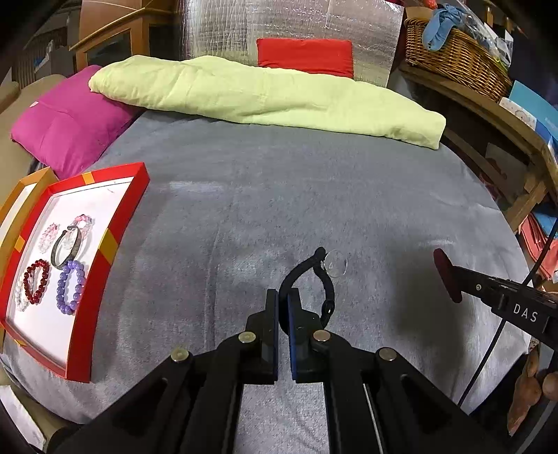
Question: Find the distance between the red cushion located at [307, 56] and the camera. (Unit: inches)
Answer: I'd say 25.2 in.

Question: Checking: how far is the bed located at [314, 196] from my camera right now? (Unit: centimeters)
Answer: Depth: 25.5 cm.

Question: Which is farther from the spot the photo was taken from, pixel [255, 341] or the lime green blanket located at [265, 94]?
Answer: My answer is the lime green blanket located at [265, 94].

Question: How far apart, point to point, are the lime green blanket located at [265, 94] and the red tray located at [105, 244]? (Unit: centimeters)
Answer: Estimated: 38.3 cm.

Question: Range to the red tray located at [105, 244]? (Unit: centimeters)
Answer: Roughly 16.0 cm.

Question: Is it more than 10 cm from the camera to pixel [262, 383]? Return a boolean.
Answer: false

